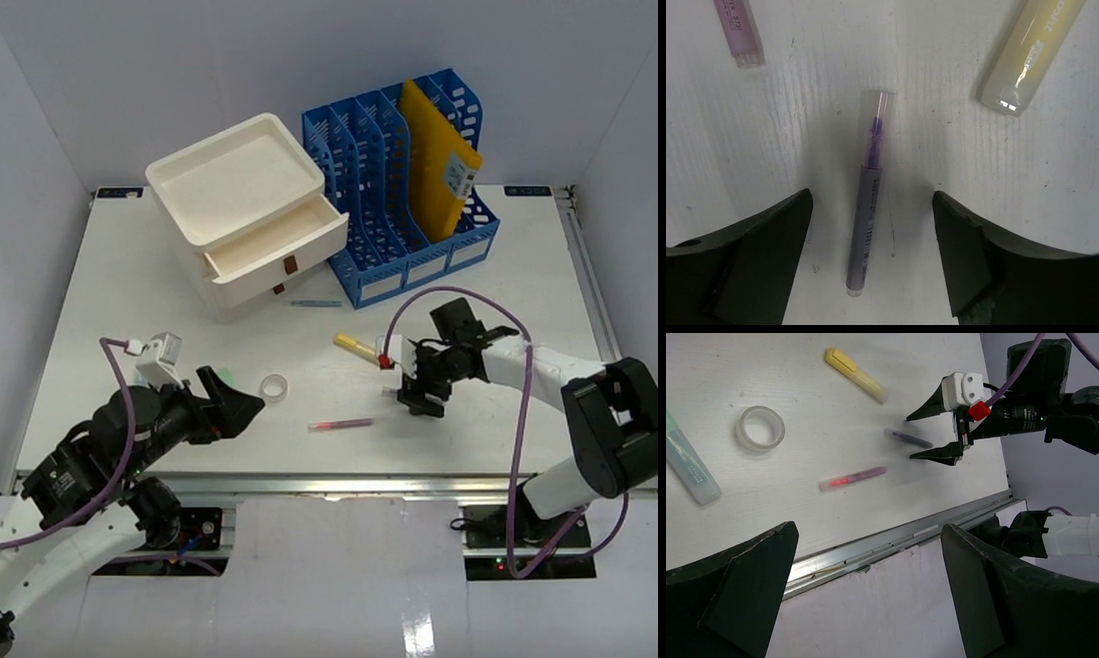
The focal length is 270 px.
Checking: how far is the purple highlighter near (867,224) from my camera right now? about 14.9cm
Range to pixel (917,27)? about 12.8cm
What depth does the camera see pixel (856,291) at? about 16.5cm
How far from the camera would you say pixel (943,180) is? about 14.9cm
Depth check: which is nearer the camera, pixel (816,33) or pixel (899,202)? pixel (816,33)
